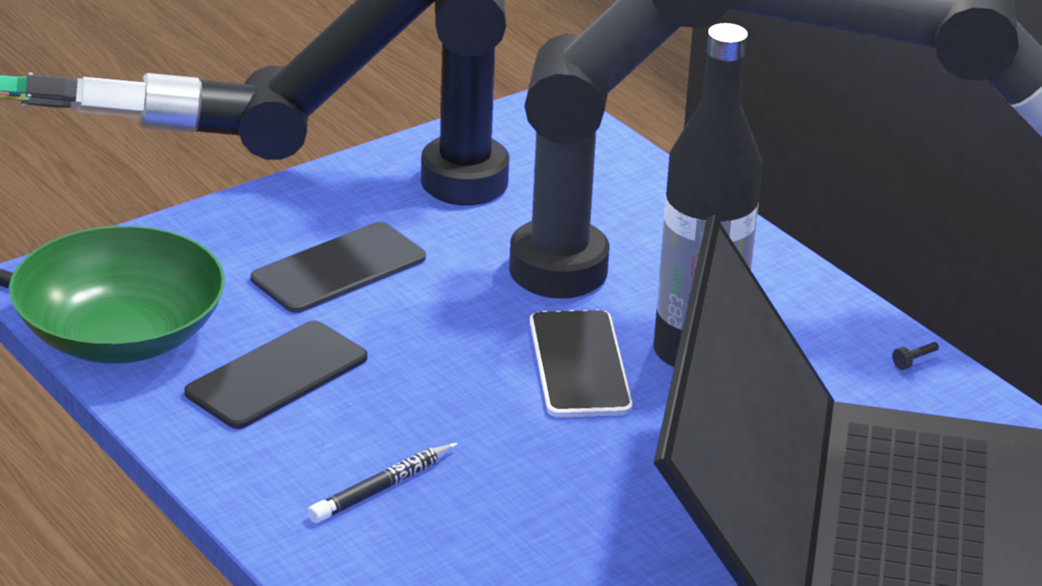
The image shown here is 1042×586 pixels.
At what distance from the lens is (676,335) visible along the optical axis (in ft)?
6.740

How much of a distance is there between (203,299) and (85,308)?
0.105m

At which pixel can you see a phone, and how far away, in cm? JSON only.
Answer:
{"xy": [337, 267], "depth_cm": 216.4}

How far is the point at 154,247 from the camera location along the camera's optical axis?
2.127 meters

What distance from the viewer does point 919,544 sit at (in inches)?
73.58

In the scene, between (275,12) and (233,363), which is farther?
(275,12)

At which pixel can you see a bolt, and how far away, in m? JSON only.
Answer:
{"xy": [908, 356], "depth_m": 2.070}

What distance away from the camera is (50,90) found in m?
2.174

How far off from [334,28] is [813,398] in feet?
1.861

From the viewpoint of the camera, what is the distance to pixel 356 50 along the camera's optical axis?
7.255 ft

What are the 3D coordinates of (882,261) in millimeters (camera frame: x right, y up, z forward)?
(359, 31, 2450)

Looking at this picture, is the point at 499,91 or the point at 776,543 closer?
the point at 776,543

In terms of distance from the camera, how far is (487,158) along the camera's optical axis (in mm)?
2274

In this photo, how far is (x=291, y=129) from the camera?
2.256 meters

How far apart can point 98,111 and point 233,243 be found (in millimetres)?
181

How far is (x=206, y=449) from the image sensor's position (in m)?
1.954

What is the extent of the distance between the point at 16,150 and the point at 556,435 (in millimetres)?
1850

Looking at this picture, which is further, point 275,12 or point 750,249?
point 275,12

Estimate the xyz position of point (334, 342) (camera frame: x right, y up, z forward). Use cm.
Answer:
(-15.6, -4.1, 206.9)
